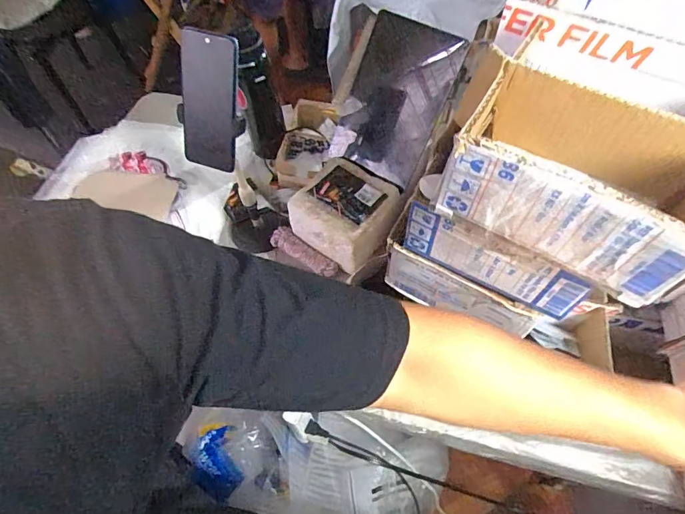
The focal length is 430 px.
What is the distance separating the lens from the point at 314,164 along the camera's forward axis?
86.3cm

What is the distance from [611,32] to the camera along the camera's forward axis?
304mm

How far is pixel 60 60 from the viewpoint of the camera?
2.275 m

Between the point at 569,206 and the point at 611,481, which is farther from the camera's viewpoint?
the point at 611,481

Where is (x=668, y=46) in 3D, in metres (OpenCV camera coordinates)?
(0.224, -0.145, 0.293)

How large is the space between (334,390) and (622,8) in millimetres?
379

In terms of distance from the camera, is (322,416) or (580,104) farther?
(322,416)

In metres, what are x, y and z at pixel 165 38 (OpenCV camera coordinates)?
(-0.910, -1.122, 2.188)

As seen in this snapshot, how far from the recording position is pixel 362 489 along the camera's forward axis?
0.726 meters

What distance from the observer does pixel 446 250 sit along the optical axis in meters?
0.365

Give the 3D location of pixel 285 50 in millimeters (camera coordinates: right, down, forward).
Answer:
(-341, -1235, 2549)

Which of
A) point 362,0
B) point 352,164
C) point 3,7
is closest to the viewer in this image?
point 352,164

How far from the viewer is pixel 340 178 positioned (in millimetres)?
734

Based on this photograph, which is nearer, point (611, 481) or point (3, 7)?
point (611, 481)

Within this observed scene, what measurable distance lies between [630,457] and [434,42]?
27.65 inches

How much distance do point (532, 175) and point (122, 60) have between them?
2.708m

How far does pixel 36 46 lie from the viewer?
7.208ft

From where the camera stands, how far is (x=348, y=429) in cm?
77.6

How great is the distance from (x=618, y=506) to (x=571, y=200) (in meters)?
1.258

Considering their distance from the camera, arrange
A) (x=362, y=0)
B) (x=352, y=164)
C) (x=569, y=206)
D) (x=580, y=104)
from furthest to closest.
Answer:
(x=362, y=0) → (x=352, y=164) → (x=580, y=104) → (x=569, y=206)

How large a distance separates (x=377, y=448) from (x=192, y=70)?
681 millimetres

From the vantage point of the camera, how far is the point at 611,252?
256 millimetres

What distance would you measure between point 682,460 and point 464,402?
176mm
